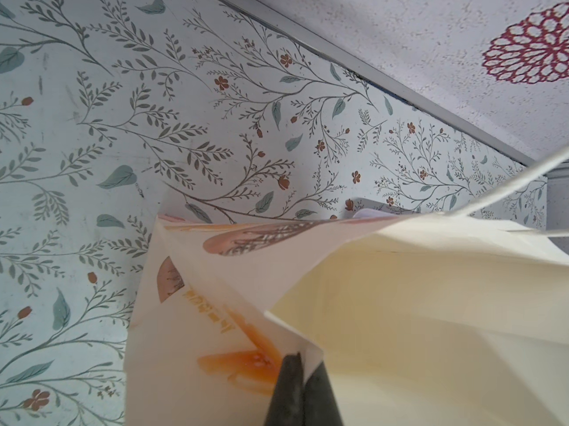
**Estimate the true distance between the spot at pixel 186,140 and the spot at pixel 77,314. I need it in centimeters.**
Around 17.8 centimeters.

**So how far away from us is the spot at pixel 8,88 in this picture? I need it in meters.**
It's about 0.256 meters away.

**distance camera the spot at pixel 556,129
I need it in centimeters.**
It's about 56.8 centimeters away.

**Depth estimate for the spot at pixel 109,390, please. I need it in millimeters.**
286 millimeters from the camera.

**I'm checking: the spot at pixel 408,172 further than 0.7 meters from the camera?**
No

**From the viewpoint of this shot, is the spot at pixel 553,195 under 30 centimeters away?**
No

